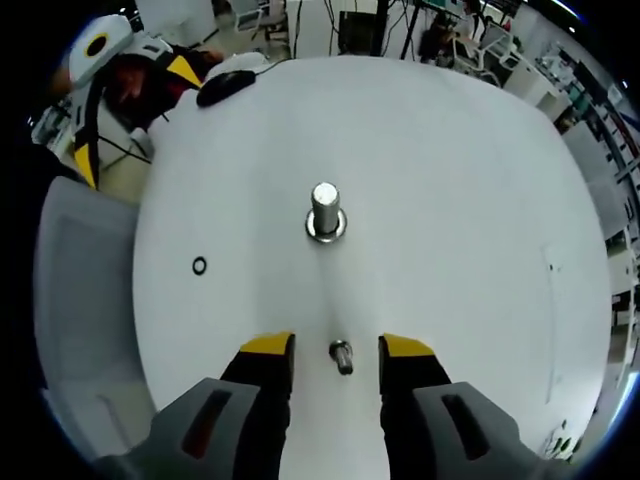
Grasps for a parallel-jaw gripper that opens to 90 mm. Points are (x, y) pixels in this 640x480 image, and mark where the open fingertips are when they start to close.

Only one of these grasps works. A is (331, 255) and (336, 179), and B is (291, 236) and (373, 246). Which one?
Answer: A

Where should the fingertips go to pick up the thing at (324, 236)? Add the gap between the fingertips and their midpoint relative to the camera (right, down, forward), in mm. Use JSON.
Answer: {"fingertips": [[287, 208], [365, 222]], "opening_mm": 61, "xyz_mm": [-1, -23, 162]}

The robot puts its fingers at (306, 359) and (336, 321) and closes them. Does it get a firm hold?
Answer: No

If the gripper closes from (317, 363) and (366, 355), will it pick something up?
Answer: Yes

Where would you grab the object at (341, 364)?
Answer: [[320, 362], [362, 357]]

